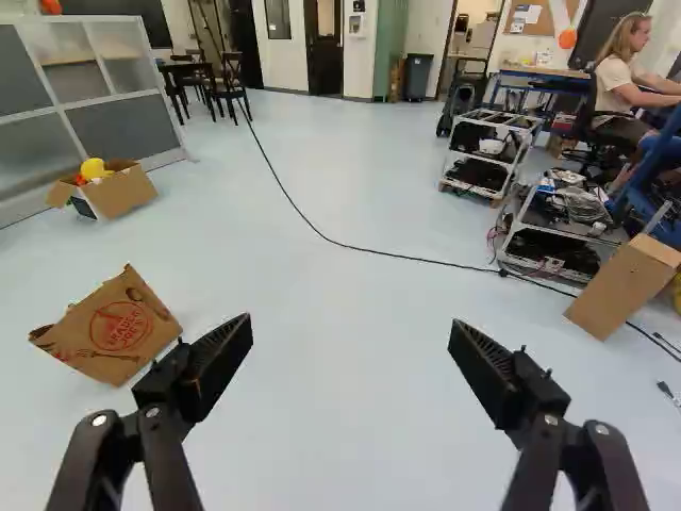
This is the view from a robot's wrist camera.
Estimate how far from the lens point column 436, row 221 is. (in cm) 190.6 cm
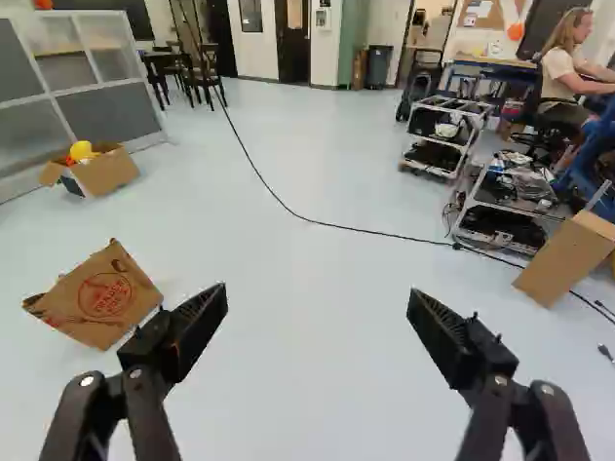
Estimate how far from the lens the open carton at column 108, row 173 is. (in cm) 201.2 cm
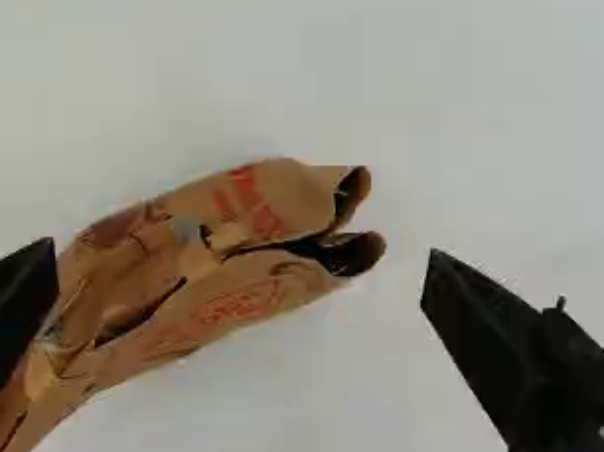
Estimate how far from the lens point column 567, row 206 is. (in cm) 70.1 cm
